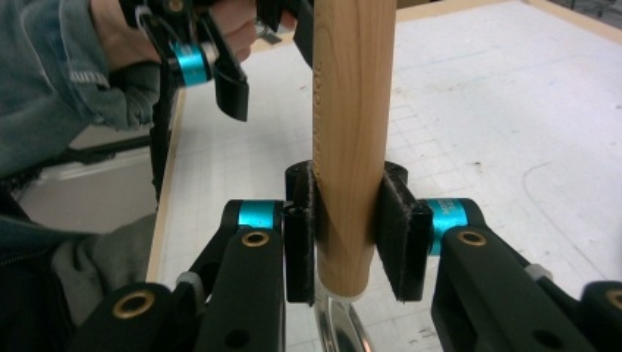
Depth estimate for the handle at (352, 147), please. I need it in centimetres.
about 8.2 centimetres
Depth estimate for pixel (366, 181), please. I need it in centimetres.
about 8.6 centimetres
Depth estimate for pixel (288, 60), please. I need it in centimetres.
about 43.4 centimetres
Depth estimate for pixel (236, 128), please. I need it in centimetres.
about 34.0 centimetres
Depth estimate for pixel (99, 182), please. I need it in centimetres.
about 129.4 centimetres
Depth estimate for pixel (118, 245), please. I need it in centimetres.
about 33.5 centimetres
